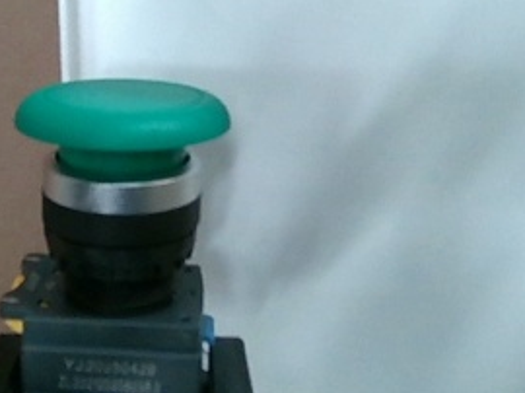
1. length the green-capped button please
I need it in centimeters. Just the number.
3.9
